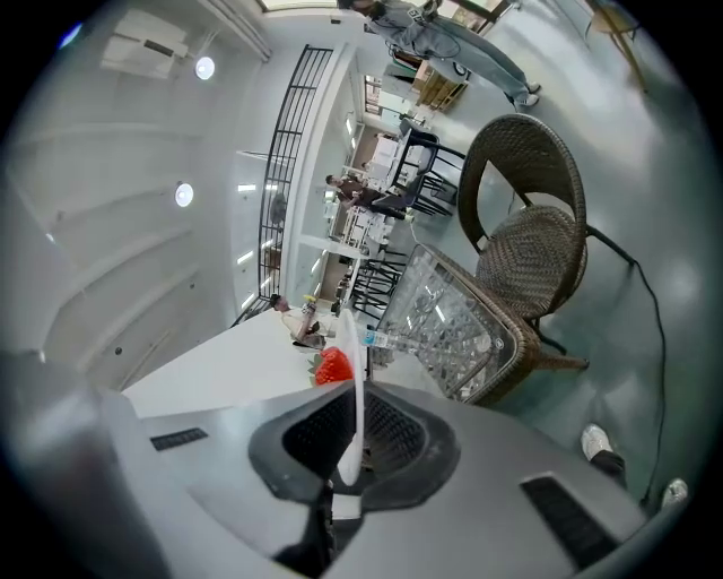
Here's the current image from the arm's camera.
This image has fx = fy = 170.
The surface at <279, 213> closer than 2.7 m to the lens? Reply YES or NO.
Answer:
NO
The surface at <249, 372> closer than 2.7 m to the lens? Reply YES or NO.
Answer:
YES
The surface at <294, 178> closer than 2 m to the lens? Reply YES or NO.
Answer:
NO
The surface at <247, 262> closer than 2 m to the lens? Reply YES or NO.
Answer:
NO
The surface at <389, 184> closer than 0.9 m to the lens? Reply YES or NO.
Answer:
NO
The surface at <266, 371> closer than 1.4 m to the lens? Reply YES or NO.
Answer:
NO
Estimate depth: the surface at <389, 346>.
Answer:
0.66 m
